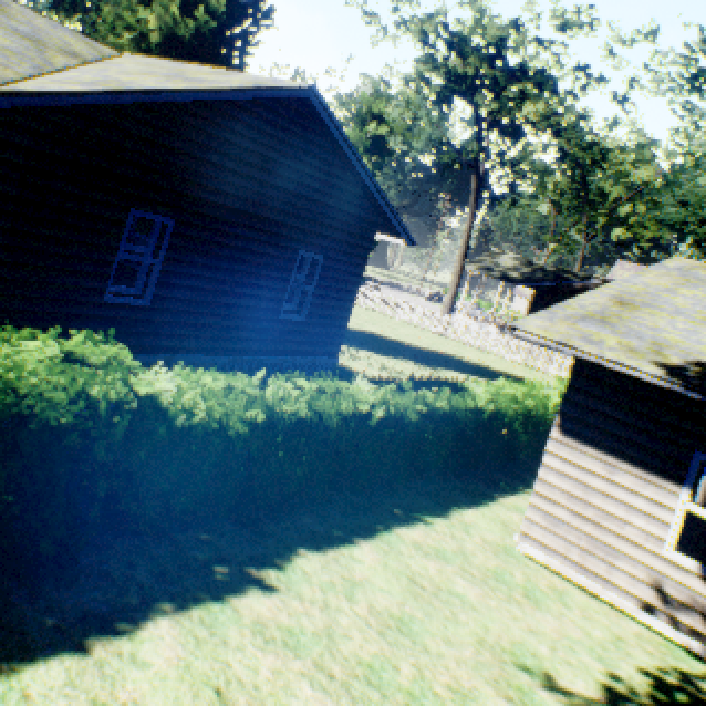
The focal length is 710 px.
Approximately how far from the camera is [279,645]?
772 centimetres

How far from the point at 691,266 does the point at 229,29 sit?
18919 mm

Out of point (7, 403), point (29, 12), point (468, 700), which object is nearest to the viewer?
point (7, 403)

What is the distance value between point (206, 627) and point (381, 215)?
40.2 ft

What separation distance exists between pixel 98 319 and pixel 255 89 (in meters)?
4.73

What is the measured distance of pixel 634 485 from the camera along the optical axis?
37.6 ft

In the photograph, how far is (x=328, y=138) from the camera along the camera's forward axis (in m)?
14.8

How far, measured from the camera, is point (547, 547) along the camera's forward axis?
12259 mm

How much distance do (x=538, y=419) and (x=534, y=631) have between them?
934 centimetres

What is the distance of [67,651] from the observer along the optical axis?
6517mm

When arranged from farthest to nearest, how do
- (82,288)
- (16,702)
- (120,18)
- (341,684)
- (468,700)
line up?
1. (120,18)
2. (82,288)
3. (468,700)
4. (341,684)
5. (16,702)

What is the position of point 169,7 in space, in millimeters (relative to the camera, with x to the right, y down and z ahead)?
(-6587, -12347, 23325)

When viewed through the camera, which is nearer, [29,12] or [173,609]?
[173,609]

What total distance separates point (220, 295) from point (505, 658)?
7986 mm

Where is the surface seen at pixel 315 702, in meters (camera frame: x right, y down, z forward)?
(-0.38, 3.12, 7.05)

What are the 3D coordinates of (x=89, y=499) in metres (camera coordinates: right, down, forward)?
(-3.22, 1.70, 8.77)

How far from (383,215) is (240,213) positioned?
5.32m

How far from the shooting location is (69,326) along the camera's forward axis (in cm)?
1102

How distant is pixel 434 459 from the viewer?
14.3 meters

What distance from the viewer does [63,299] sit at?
422 inches

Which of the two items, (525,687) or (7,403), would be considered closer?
(7,403)

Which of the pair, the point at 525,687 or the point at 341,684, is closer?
the point at 341,684

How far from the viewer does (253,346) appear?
1533 centimetres
